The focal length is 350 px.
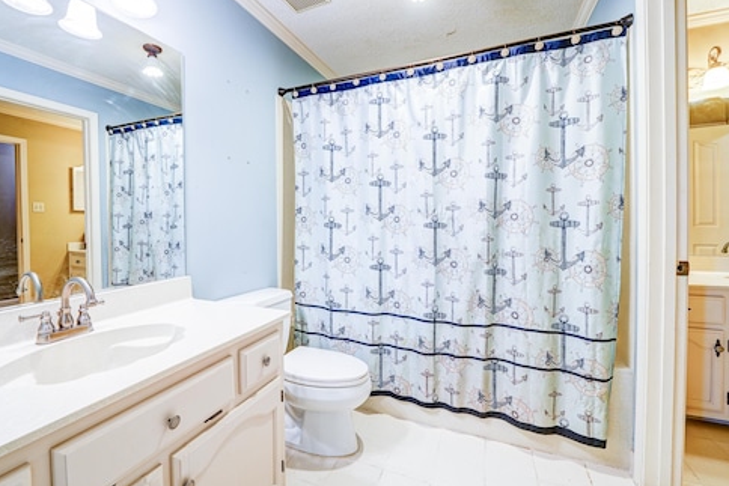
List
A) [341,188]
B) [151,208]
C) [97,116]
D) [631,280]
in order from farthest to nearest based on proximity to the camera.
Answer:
1. [341,188]
2. [631,280]
3. [151,208]
4. [97,116]

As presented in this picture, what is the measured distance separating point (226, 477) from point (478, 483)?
1.07 meters

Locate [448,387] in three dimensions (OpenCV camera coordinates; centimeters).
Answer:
(41, 73, 189)

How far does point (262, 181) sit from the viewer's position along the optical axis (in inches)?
77.2

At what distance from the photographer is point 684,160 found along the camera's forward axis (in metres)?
1.38

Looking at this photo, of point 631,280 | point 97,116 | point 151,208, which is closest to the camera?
point 97,116

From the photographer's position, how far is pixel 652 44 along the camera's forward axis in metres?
1.35

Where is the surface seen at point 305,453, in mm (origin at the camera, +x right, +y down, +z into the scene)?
(-299, 985, 1683)

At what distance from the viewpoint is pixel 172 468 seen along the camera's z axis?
0.83 metres

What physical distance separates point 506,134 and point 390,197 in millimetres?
631

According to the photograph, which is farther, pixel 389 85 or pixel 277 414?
pixel 389 85

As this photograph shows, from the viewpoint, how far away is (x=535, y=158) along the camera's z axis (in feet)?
5.36

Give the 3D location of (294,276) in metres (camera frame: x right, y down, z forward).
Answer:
(-0.47, 0.20, 2.21)

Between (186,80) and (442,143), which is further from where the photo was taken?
(442,143)

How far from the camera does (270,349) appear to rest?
1.19 metres

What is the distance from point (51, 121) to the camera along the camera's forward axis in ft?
3.30

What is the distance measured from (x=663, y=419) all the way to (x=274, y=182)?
206cm

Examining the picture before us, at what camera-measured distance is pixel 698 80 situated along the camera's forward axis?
6.97ft

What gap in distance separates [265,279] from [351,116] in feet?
3.53

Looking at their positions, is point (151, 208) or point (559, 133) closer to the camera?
point (151, 208)

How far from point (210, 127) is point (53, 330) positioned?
102 centimetres

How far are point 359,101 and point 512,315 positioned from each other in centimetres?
136

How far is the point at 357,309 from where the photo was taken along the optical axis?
2.00 metres
